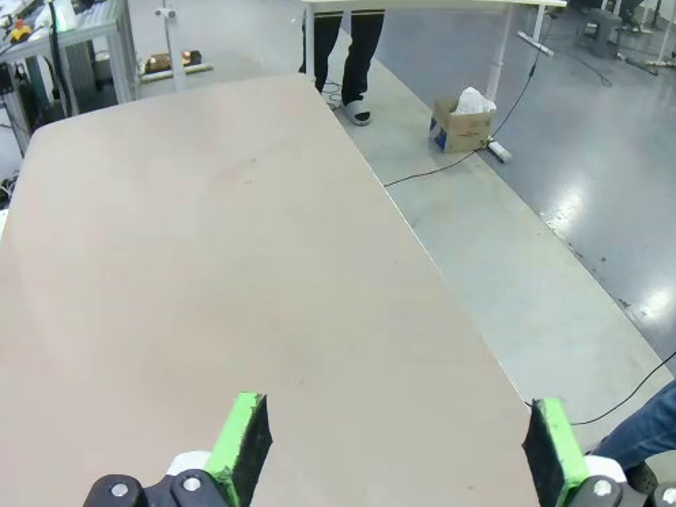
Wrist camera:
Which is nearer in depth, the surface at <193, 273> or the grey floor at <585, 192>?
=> The surface at <193, 273> sits closer.
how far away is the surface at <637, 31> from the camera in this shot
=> 478 cm from the camera.
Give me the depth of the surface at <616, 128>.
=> 293 cm, roughly.
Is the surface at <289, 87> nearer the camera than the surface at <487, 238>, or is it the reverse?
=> The surface at <289, 87> is closer to the camera.
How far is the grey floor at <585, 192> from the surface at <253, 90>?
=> Straight line: 202 cm.
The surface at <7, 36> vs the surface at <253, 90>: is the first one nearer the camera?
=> No
